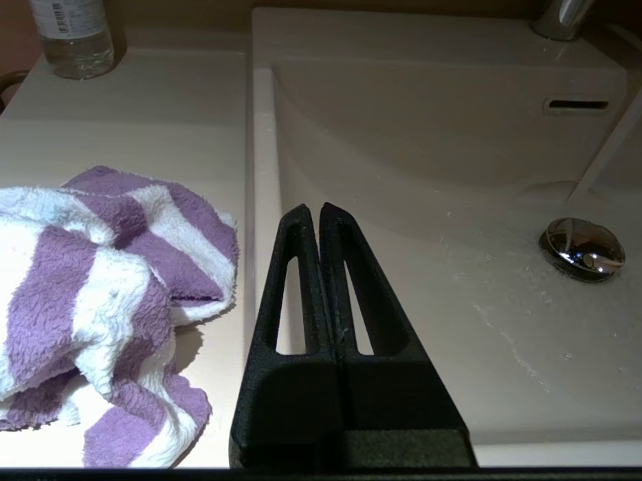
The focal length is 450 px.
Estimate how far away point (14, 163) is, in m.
0.346
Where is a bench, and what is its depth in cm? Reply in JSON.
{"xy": [144, 117], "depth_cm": 40.2}
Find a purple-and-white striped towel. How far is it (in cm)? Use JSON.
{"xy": [20, 309], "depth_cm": 17.6}
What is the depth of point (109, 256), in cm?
19.5
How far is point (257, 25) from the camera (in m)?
0.425
